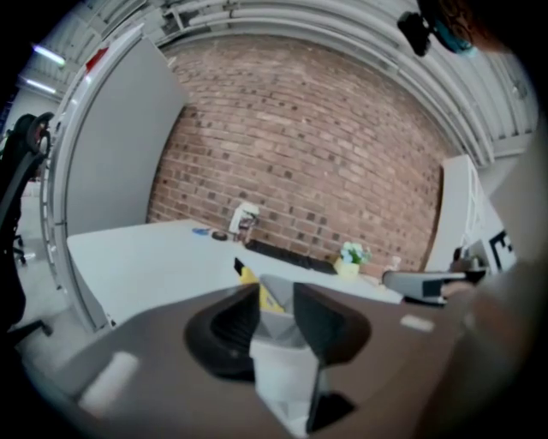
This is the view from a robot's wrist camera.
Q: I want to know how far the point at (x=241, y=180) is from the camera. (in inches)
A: I'd say 25.3 in.
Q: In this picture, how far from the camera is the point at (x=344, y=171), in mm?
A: Its depth is about 637 mm.
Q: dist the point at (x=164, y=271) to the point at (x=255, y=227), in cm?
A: Around 46.6 cm.
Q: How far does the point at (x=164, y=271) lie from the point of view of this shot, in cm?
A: It's roughly 22.6 cm from the lens.
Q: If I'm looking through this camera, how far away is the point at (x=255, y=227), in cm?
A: The depth is 66.3 cm.
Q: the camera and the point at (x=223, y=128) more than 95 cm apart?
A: no
